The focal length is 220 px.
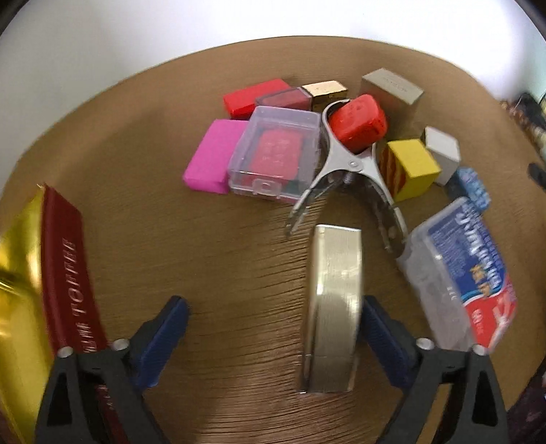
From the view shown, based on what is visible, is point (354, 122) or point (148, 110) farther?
point (148, 110)

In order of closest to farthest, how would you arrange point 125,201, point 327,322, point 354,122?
point 327,322
point 354,122
point 125,201

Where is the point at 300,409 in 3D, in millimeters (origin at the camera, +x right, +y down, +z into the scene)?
(16, 105, 91)

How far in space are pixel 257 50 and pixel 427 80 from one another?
27.1 centimetres

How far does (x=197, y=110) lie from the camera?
0.19 meters

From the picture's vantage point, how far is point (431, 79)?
0.24 m

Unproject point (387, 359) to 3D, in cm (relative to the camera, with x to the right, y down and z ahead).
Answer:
(4.8, 5.6, 7.0)

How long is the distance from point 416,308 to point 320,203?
9.5cm

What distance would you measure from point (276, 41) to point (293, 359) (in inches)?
15.96

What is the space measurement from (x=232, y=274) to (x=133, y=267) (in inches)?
2.83

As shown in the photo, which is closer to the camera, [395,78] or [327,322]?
[327,322]

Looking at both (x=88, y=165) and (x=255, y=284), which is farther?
(x=88, y=165)

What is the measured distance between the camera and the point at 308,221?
13.8cm

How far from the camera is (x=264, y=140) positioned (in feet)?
0.44

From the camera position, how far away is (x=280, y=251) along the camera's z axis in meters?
0.13

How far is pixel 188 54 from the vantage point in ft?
0.89

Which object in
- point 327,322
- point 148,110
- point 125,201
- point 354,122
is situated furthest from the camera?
point 148,110

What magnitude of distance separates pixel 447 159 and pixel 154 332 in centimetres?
20.6

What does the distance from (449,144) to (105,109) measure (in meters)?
0.41

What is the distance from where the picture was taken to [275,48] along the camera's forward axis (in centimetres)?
25.7

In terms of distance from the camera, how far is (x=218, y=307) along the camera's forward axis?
11.8cm

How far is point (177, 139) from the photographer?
0.18m

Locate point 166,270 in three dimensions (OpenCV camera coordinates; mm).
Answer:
(-68, 31, 128)
